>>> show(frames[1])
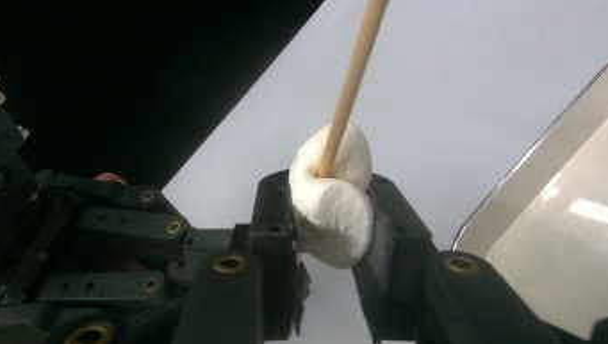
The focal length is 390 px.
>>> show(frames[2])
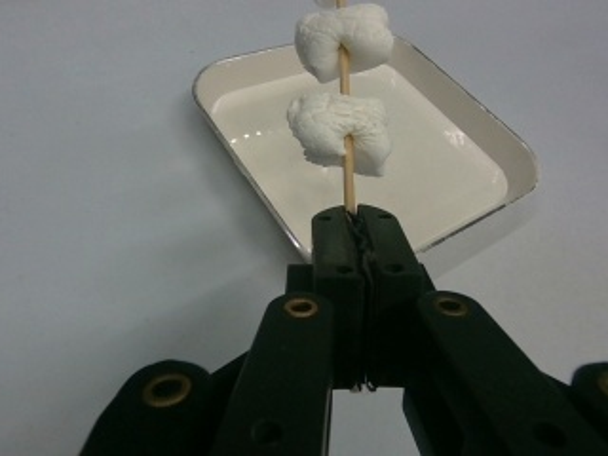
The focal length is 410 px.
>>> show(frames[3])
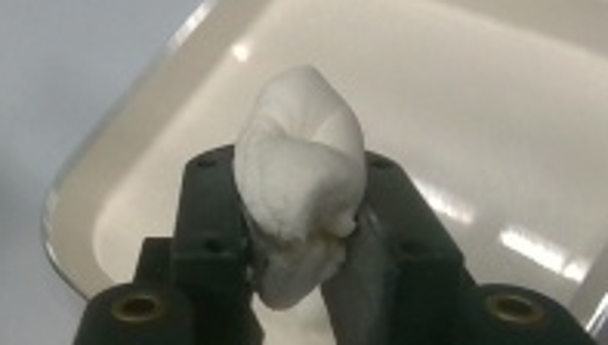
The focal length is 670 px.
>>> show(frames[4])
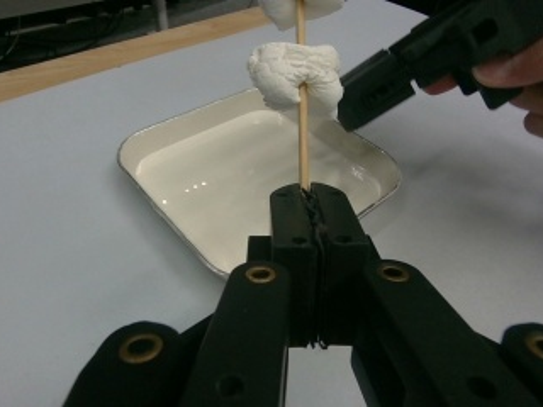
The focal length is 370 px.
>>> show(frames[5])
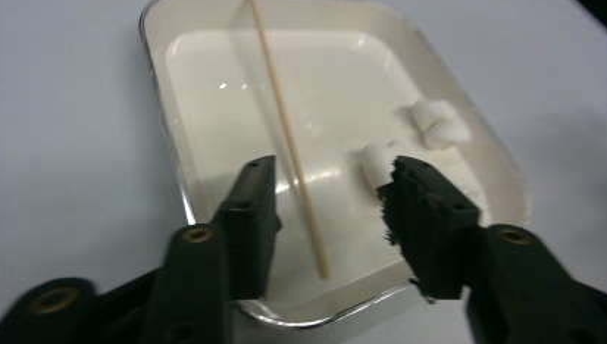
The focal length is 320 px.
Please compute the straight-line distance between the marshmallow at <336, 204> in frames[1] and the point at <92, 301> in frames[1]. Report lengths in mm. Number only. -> 93
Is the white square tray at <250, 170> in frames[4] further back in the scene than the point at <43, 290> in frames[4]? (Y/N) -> Y
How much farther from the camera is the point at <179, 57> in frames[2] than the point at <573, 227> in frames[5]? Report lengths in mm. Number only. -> 82
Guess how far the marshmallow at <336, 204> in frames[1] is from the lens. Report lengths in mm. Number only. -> 91
